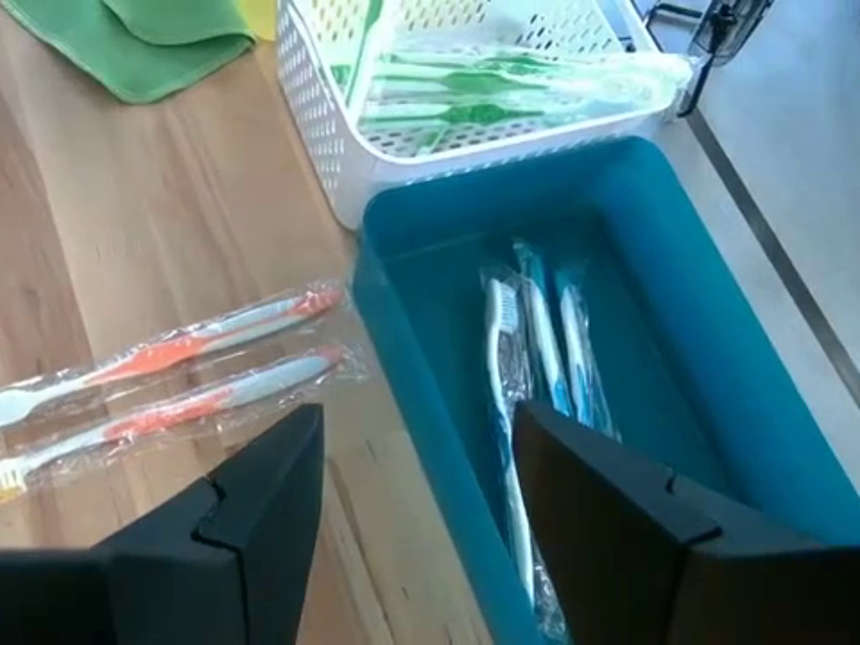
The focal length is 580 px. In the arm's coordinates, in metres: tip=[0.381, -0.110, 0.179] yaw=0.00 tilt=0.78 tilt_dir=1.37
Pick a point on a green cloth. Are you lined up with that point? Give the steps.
Green cloth: pixel (149, 45)
Where the gripper would land if lowered vertically: (320, 509)
Offset right in the picture ~ -0.113 m
Offset up in the picture ~ 0.253 m
Picture right, in the arm's axes = (cos(yaw), sin(yaw)) = (cos(0.00), sin(0.00)) = (1.000, 0.000)
Picture up, in the arm's axes = (-sin(yaw), cos(yaw)) = (0.000, 1.000)
Move = offset right * picture right + offset up * picture up = -0.113 * (1.000, 0.000) + 0.253 * (0.000, 1.000) = (-0.113, 0.253) m
Goal = tip + move = (0.381, -0.110) + (-0.113, 0.253) = (0.268, 0.143) m
Length of the move = sqrt((-0.113)**2 + 0.253**2) = 0.277 m
Lined up (within 0.02 m)? 0.277 >= 0.02, so no
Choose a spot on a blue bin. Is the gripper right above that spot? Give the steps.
Blue bin: pixel (710, 411)
Where the gripper would land if lowered vertically: (320, 509)
Offset right in the picture ~ 0.224 m
Offset up in the picture ~ 0.058 m
Picture right, in the arm's axes = (cos(yaw), sin(yaw)) = (cos(0.00), sin(0.00)) = (1.000, 0.000)
Picture up, in the arm's axes = (-sin(yaw), cos(yaw)) = (0.000, 1.000)
Move = offset right * picture right + offset up * picture up = 0.224 * (1.000, 0.000) + 0.058 * (0.000, 1.000) = (0.224, 0.058) m
Goal = tip + move = (0.381, -0.110) + (0.224, 0.058) = (0.605, -0.052) m
Length of the move = sqrt(0.224**2 + 0.058**2) = 0.231 m
Lined up (within 0.02 m)? 0.231 >= 0.02, so no
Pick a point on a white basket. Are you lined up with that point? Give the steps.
White basket: pixel (371, 167)
Where the gripper would land if lowered vertically: (320, 509)
Offset right in the picture ~ 0.008 m
Offset up in the picture ~ 0.139 m
Picture right, in the arm's axes = (cos(yaw), sin(yaw)) = (cos(0.00), sin(0.00)) = (1.000, 0.000)
Picture up, in the arm's axes = (-sin(yaw), cos(yaw)) = (0.000, 1.000)
Move = offset right * picture right + offset up * picture up = 0.008 * (1.000, 0.000) + 0.139 * (0.000, 1.000) = (0.008, 0.139) m
Goal = tip + move = (0.381, -0.110) + (0.008, 0.139) = (0.389, 0.029) m
Length of the move = sqrt(0.008**2 + 0.139**2) = 0.139 m
Lined up (within 0.02 m)? 0.139 >= 0.02, so no
